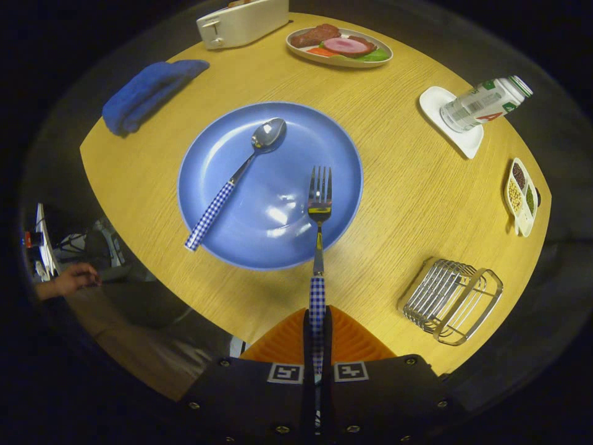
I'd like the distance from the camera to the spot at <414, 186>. 0.27 metres
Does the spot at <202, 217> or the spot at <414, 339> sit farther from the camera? the spot at <414, 339>
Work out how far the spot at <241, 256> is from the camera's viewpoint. 0.23 metres
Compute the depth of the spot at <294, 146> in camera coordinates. 0.24 metres
